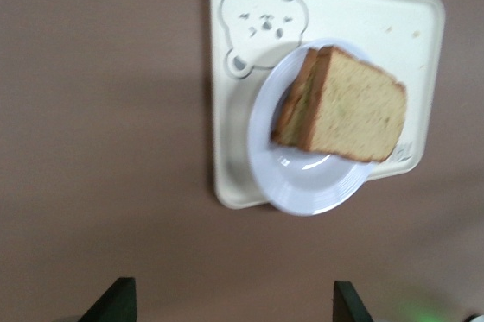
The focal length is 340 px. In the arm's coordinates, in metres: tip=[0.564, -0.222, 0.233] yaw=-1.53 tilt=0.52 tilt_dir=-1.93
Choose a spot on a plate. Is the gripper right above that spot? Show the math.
Plate: pixel (302, 183)
Going straight down, the gripper lands at: (146, 178)
Offset right in the picture ≈ 0.202 m
Offset up in the picture ≈ -0.038 m
Picture right, in the arm's axes = (cos(yaw), sin(yaw)) = (cos(-1.53), sin(-1.53)) = (0.041, -0.999)
Picture up, in the arm's axes = (-sin(yaw), cos(yaw)) = (0.999, 0.041)
Move = offset right * picture right + offset up * picture up = 0.202 * (0.041, -0.999) + (-0.038) * (0.999, 0.041) = (-0.030, -0.203) m
Target = tip + move = (0.564, -0.222) + (-0.030, -0.203) = (0.534, -0.425) m
Length of the move = sqrt((-0.030)^2 + (-0.203)^2) = 0.205 m
Lined up (within 0.02 m)? 0.205 >= 0.02, so no
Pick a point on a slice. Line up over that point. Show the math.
Slice: pixel (354, 114)
Going straight down, the gripper lands at: (146, 178)
Offset right in the picture ≈ 0.224 m
Offset up in the picture ≈ 0.060 m
Picture right, in the arm's axes = (cos(yaw), sin(yaw)) = (cos(-1.53), sin(-1.53)) = (0.041, -0.999)
Picture up, in the arm's axes = (-sin(yaw), cos(yaw)) = (0.999, 0.041)
Move = offset right * picture right + offset up * picture up = 0.224 * (0.041, -0.999) + 0.060 * (0.999, 0.041) = (0.069, -0.221) m
Target = tip + move = (0.564, -0.222) + (0.069, -0.221) = (0.633, -0.443) m
Length of the move = sqrt(0.069^2 + (-0.221)^2) = 0.232 m
Lined up to begin with (within 0.02 m)? 0.232 >= 0.02, so no
